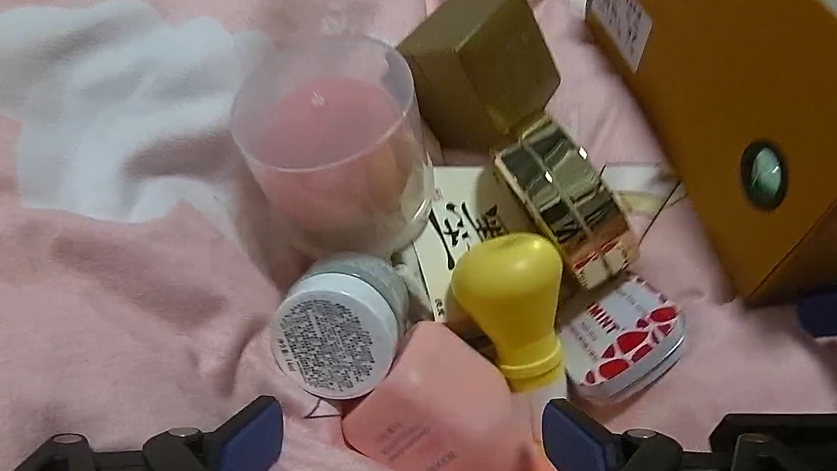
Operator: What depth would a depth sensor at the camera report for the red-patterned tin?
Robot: Approx. 18.2 centimeters.
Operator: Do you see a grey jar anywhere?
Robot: Yes.
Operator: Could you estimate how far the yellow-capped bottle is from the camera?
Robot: Approx. 17.6 centimeters.
